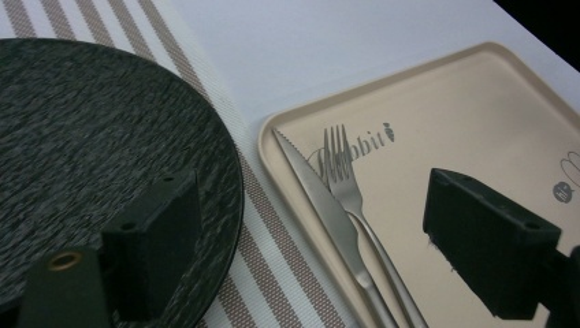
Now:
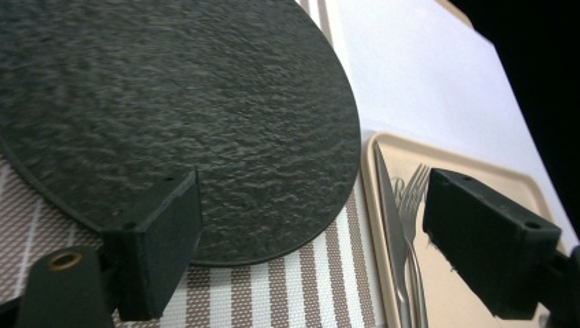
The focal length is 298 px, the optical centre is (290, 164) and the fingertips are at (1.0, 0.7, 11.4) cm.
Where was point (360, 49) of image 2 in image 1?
[218, 33]
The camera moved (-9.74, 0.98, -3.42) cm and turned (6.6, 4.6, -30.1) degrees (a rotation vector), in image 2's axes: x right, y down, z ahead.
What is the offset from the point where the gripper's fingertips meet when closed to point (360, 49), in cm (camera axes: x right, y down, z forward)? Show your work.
In image 1: (218, 33)
Lens distortion: small
Without the rotation = (218, 33) rotated by (-6.6, -4.6, 30.1) degrees = (262, 46)
Shift in x = 262 - 360 = -98 px
Pixels from centre = 262 - 290 = -28 px
Depth = (focal length * move right - pixels from centre * move ahead) / shift = (298 * (-9.74) - (-28) * (-3.42)) / (-98) = (-2902.52 - 95.76) / (-98) = -2998.28 / (-98) = 30.6 cm
Right of the camera = (x - centre x) * depth / focal length = (360 - 290) * 30.6 / 298 = 7.2 cm
Down from the camera = (y - centre y) * depth / focal length = (49 - 164) * 30.6 / 298 = -11.8 cm
From the fingertips = (right, down, depth) - fingertips = (7.2, -11.8, 30.6) - (1.0, 0.7, 11.4) = (6.2, -12.5, 19.2) cm
Between the fingers? no
